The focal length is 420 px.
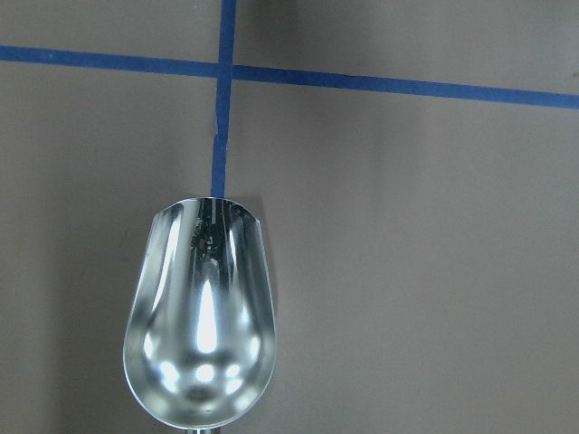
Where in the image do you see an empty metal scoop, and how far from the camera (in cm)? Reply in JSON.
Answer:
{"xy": [198, 316], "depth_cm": 27.8}

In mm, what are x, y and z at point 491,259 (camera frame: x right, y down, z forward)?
(154, 34, 320)

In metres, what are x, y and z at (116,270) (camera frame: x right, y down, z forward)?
(-0.126, 0.040, 0.301)

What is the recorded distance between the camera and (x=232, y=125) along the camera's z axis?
298 mm

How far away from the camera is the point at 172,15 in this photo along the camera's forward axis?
0.947 ft

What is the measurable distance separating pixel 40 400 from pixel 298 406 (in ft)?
0.625

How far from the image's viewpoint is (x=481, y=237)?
12.51 inches

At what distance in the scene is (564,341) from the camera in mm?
330

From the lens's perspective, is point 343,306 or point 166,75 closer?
point 166,75

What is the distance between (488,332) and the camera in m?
0.325

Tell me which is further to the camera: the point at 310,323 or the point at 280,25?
the point at 310,323

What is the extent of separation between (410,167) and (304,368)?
0.170 metres

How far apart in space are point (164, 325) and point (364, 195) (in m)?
0.167

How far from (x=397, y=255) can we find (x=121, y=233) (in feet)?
0.664

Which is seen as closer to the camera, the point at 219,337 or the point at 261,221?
the point at 219,337

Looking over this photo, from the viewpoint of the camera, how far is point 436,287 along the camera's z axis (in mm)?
319

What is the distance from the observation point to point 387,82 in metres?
0.302

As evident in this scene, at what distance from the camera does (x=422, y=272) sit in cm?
31.7
